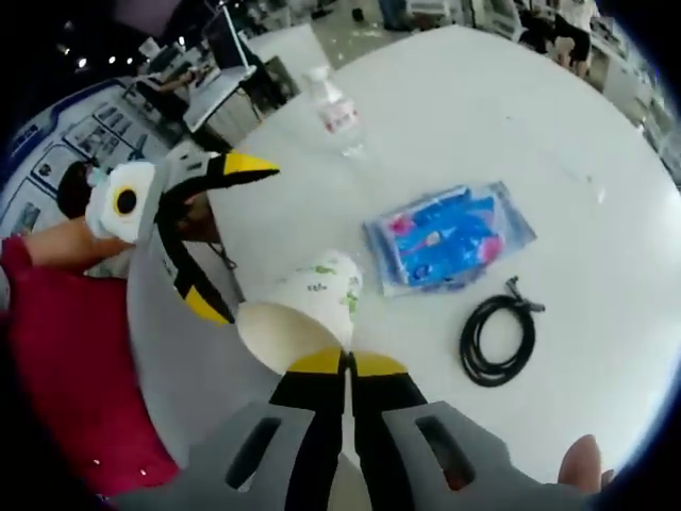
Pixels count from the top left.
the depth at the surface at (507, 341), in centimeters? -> 20.6 cm
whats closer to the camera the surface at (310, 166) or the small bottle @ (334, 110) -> the small bottle @ (334, 110)
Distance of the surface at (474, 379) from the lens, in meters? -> 0.201 m
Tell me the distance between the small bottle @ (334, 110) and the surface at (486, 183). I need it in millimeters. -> 249 mm
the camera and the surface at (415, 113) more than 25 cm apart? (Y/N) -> Y
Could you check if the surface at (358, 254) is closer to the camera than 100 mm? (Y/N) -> N
